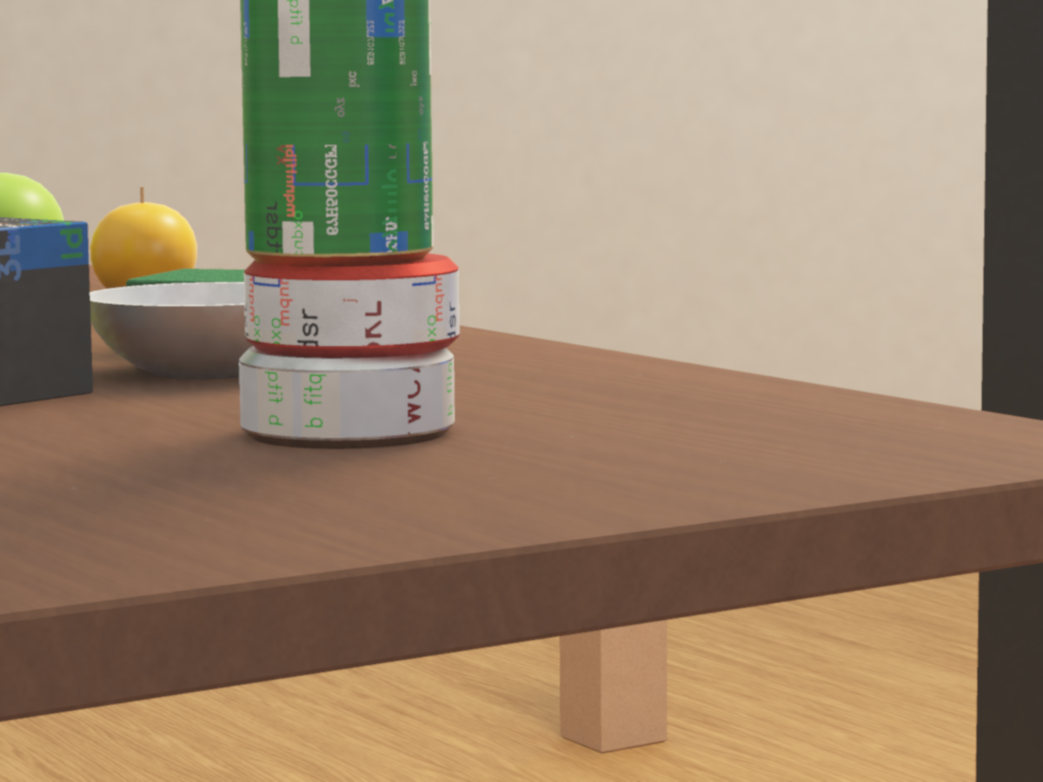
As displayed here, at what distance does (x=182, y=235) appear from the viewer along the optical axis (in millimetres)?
1569

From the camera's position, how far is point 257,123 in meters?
0.983

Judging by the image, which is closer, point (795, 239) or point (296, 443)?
point (296, 443)

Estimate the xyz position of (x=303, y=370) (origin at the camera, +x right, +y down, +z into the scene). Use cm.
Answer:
(-8.3, -0.8, 97.9)

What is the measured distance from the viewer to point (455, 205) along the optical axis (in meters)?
4.845

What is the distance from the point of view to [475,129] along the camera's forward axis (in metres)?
4.812

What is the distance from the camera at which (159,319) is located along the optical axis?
1.167 meters

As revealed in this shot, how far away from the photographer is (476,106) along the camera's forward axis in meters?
4.806

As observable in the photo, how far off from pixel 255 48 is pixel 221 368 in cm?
24.5

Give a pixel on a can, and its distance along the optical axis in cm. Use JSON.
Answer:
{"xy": [352, 308], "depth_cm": 97.6}

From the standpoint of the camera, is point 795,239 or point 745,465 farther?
point 795,239

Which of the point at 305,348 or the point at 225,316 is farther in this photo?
the point at 225,316

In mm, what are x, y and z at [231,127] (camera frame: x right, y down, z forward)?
(-562, -512, 4968)

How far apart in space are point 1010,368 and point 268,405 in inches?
47.37

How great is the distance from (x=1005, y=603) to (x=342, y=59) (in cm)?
127.3

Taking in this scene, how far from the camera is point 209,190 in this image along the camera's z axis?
196.84 inches

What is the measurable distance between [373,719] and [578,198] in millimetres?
1571

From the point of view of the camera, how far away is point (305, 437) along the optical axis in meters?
0.982
